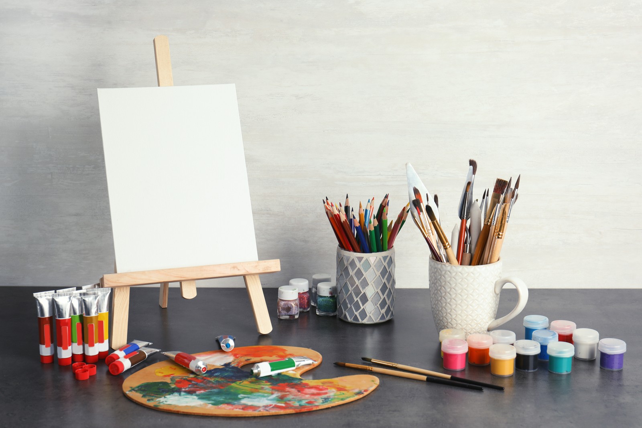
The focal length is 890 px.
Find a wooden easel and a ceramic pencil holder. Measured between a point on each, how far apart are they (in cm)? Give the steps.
Wooden easel: pixel (182, 272), depth ≈ 114.3 cm
Ceramic pencil holder: pixel (470, 296), depth ≈ 112.7 cm
Gap across the image ≈ 36.8 cm
Depth gap = 114.3 − 112.7 = 1.6 cm
Distance = √(gap across the image² + depth gap²) = √(36.8² + 1.6²) = 36.8 cm
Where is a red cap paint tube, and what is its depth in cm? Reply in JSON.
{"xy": [63, 327], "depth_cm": 107.8}
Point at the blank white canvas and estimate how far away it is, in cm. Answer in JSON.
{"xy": [176, 177], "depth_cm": 117.4}
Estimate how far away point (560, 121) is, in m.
1.35
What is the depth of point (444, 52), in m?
1.35
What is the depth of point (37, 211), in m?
1.40
